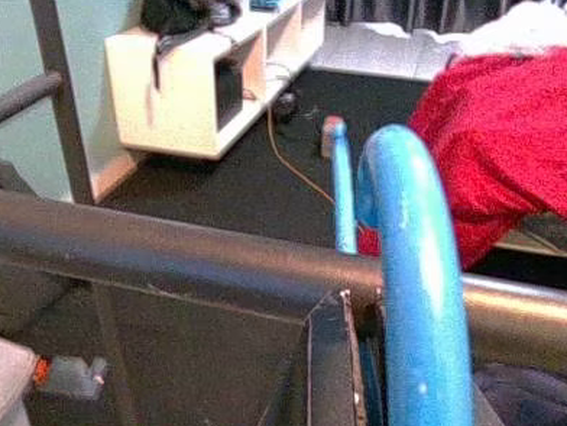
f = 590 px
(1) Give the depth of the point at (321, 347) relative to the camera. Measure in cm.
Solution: 8.4 cm.
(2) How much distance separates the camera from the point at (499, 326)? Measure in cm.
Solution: 12.8 cm.
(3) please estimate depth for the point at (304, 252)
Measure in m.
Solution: 0.138 m.
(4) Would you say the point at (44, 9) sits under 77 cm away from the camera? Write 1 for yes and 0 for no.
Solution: 1
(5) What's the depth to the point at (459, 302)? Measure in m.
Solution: 0.065 m.
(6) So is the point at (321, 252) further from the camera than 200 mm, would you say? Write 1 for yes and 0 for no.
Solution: 0
